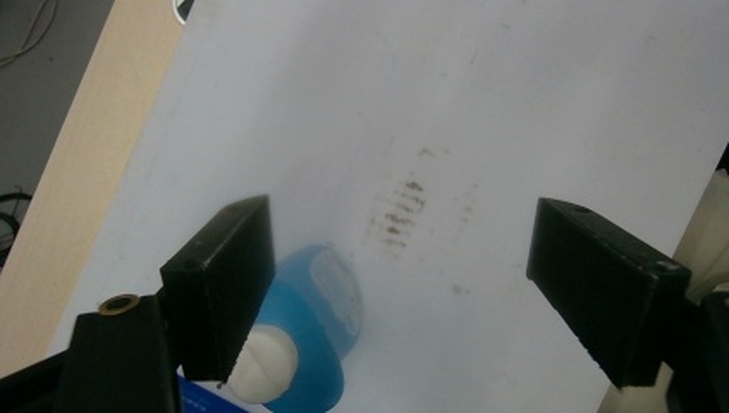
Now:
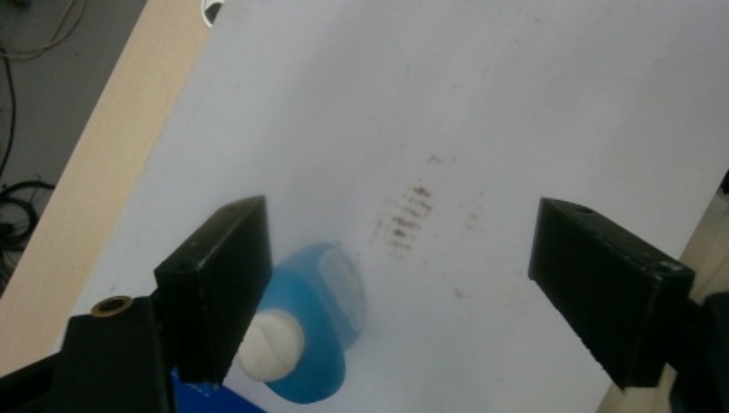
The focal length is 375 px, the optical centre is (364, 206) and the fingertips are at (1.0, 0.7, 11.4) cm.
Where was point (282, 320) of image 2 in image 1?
[273, 337]
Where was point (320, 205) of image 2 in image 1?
[310, 205]
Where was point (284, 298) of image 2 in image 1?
[274, 312]
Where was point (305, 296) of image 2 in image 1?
[296, 308]
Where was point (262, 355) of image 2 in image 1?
[252, 377]
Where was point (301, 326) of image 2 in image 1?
[293, 340]
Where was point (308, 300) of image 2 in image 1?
[300, 312]
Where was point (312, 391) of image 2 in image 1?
[310, 406]
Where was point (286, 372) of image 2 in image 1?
[280, 392]
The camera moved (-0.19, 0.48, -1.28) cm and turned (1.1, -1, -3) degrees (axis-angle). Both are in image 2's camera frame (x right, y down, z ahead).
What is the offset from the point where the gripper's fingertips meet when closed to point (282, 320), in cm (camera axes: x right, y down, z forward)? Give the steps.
Same point in image 1: (273, 337)
Lens distortion: small
With the camera's turn undone = (273, 337) rotated by (-1.1, 1, 3) degrees = (272, 340)
Parallax in y = 340 − 320 = 20 px
Pixels from centre = 340 − 206 = 134 px
Depth = (focal length × move down − pixels from centre × move ahead) / parallax = (375 × 0.48 − 134 × (-1.28)) / 20 = (180 − (-171.52)) / 20 = 351.52 / 20 = 17.6 cm
Right of the camera = (x − centre x) × depth / focal length = (282 − 364) × 17.6 / 375 = -3.8 cm
Down from the camera = (y − centre y) × depth / focal length = (320 − 206) × 17.6 / 375 = 5.4 cm
Offset = (right, down, depth) − fingertips = (-3.8, 5.4, 17.6) − (1.0, 0.7, 11.4) = (-4.8, 4.7, 6.2) cm
Between the fingers? no
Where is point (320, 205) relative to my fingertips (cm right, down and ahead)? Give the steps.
Same point in image 1: (310, 205)
Lens distortion: small
With the camera's turn undone = (310, 205) rotated by (-1.1, 1, 3) degrees = (317, 210)
Parallax in y = 210 − 205 = 5 px, too small to triangulate
Estimated depth ≈ 36.5 cm
Right of the camera = (x − centre x) × depth / focal length = (320 − 364) × 36.5 / 375 = -4.3 cm
Down from the camera = (y − centre y) × depth / focal length = (205 − 206) × 36.5 / 375 = -0.1 cm
Offset = (right, down, depth) − fingertips = (-4.3, -0.1, 36.5) − (1.0, 0.7, 11.4) = (-5.3, -0.8, 25.1) cm
Between the fingers? no
